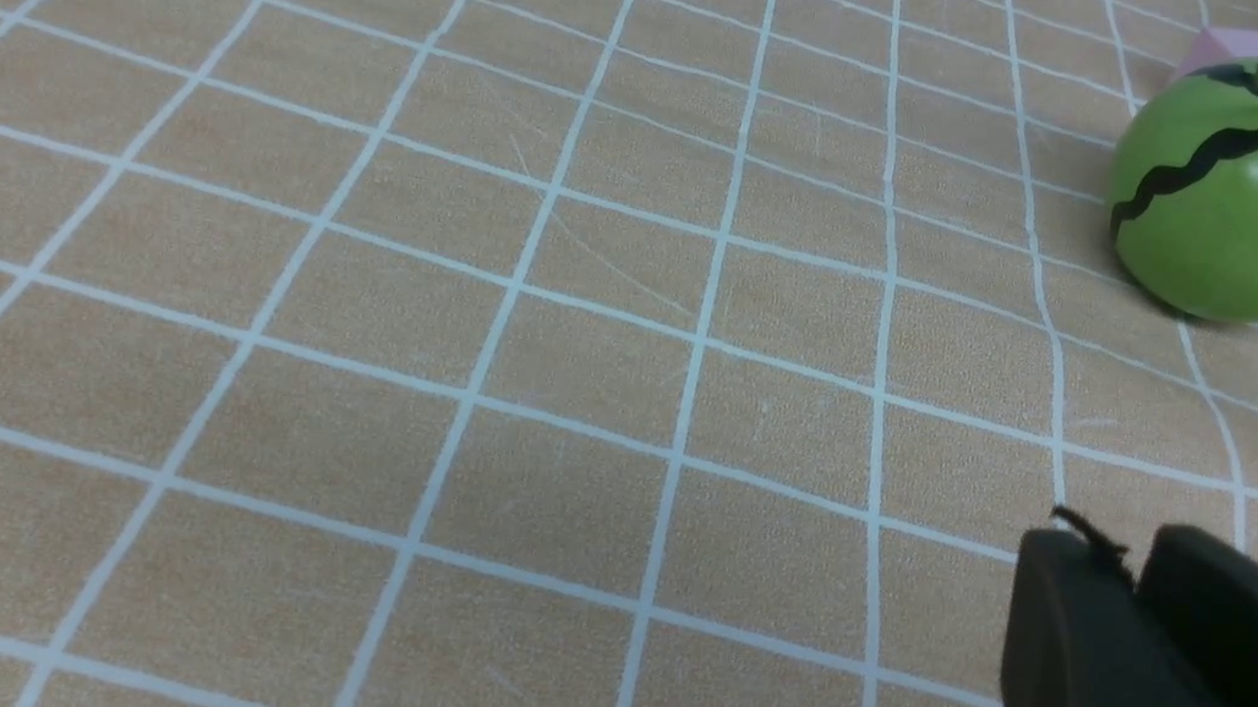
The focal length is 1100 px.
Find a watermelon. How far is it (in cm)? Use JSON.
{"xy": [1251, 193], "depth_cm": 29.4}
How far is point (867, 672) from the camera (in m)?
0.22
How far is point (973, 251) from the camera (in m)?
0.33
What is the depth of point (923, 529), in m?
0.25
